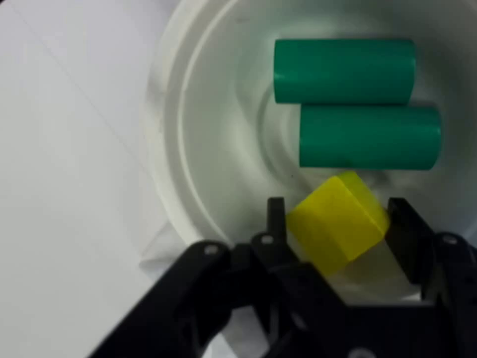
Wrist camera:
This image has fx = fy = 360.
From where the picture was taken, the yellow block is about 15 centimeters away.
In reality, the yellow block is 4 centimeters wide.
